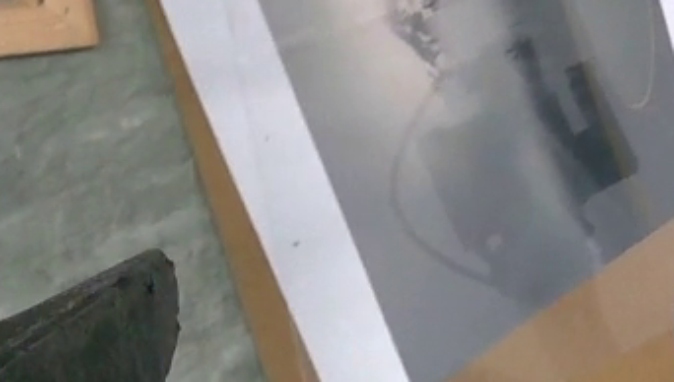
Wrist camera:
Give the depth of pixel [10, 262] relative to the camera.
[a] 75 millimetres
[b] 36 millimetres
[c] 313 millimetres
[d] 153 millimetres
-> [c]
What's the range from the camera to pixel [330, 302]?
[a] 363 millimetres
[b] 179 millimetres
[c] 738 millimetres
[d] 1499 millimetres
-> [a]
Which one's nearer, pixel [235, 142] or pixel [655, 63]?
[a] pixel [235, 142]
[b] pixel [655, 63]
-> [a]
